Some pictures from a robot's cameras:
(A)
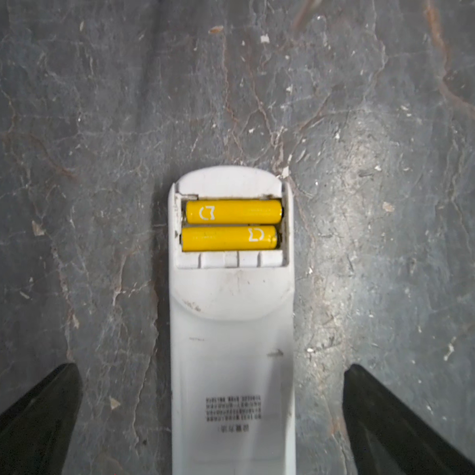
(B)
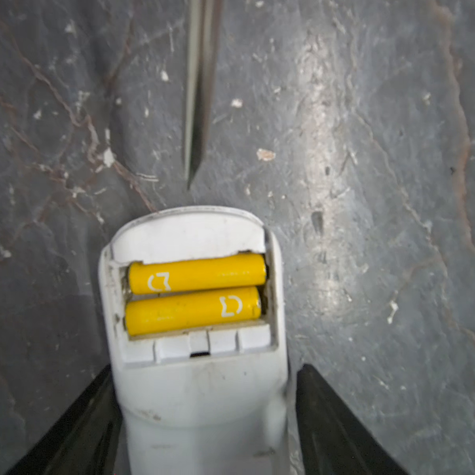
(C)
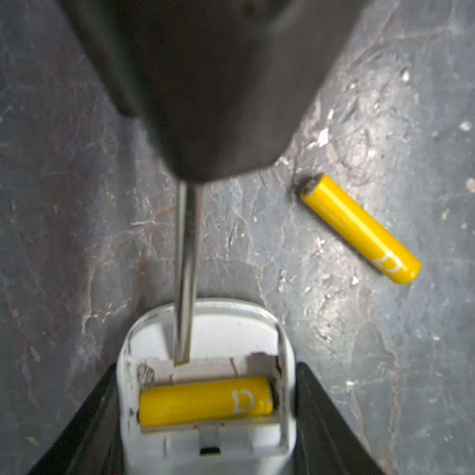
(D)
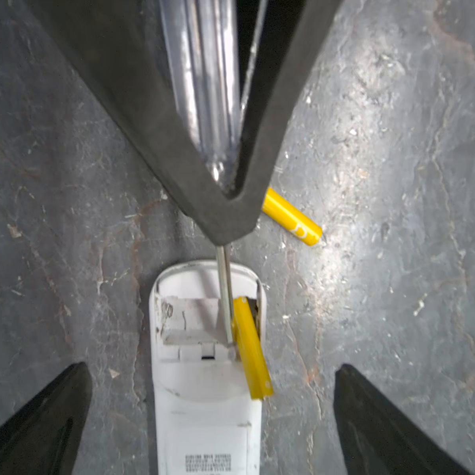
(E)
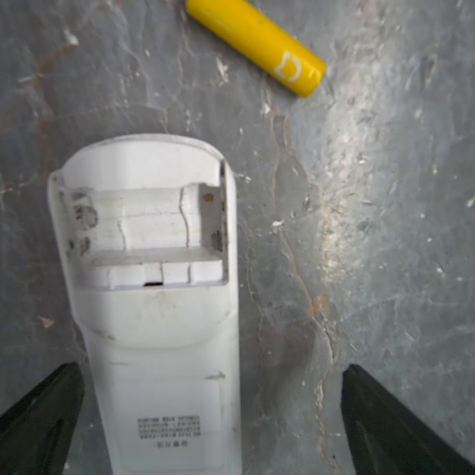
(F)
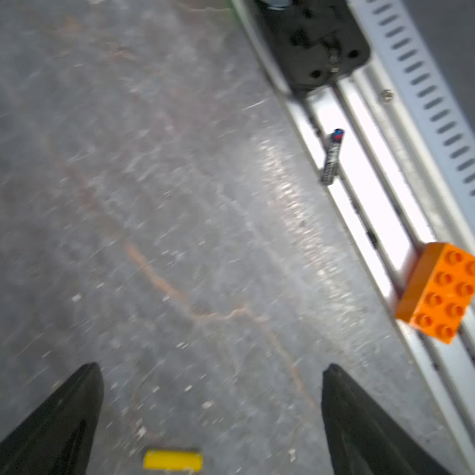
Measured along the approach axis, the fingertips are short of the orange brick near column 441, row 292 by nine centimetres.
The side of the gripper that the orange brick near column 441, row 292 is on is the right.
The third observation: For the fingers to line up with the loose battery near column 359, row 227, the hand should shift five centimetres to the right.
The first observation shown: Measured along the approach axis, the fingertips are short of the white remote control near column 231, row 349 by two centimetres.
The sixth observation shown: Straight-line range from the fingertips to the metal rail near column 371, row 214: nineteen centimetres.
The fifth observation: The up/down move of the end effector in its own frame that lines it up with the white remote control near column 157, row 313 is three centimetres up.
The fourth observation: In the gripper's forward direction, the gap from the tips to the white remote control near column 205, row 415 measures two centimetres.
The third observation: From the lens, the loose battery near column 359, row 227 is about eight centimetres away.
